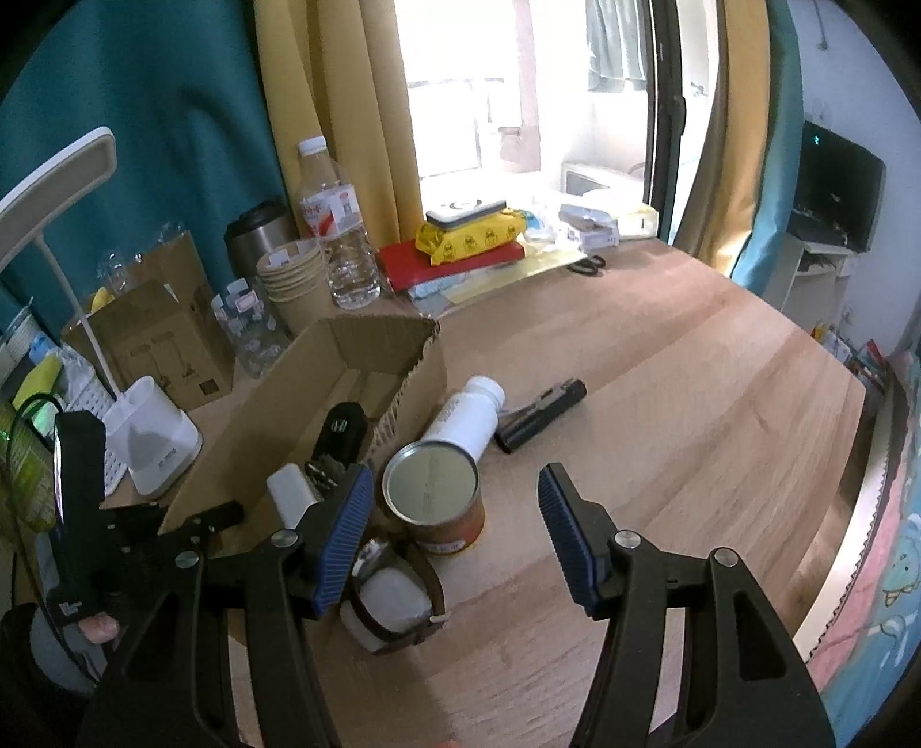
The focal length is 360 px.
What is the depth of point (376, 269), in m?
0.444
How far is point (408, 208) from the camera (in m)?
0.464
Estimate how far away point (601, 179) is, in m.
1.884
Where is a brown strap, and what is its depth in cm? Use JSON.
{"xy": [434, 579], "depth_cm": 18.9}
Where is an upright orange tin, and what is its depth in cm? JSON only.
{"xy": [434, 495], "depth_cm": 18.6}
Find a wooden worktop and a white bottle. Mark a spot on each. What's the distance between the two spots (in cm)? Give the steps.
Wooden worktop: pixel (662, 403), depth ≈ 27.6 cm
White bottle: pixel (466, 420), depth ≈ 24.3 cm
Gap across the image ≈ 17.5 cm
Depth gap = 27.6 − 24.3 = 3.3 cm
Straight-line distance = √(gap across the image² + depth gap²) = √(17.5² + 3.3²) = 17.8 cm
